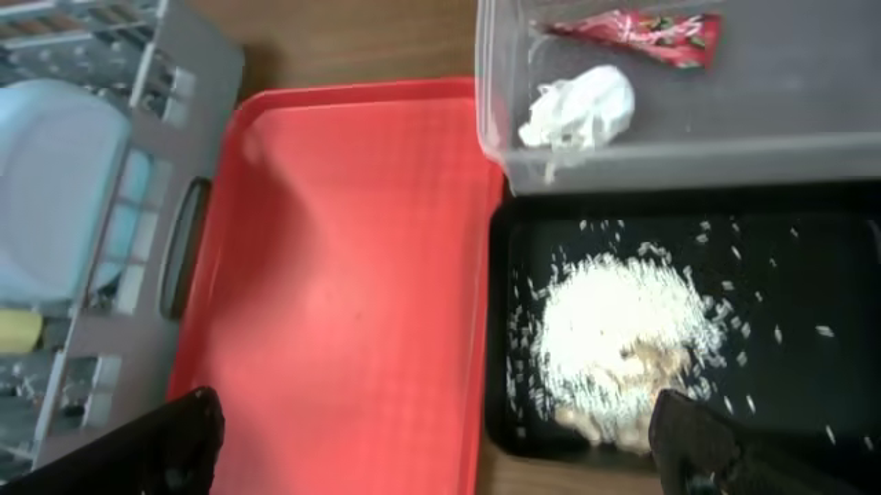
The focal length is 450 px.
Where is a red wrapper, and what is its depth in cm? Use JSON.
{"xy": [633, 32], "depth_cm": 36.2}
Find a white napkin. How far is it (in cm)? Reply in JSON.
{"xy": [578, 106], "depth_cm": 34.1}
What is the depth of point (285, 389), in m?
0.397
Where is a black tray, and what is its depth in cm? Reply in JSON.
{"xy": [814, 275], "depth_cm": 30.1}
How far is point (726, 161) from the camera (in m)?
0.259
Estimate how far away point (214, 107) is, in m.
0.478
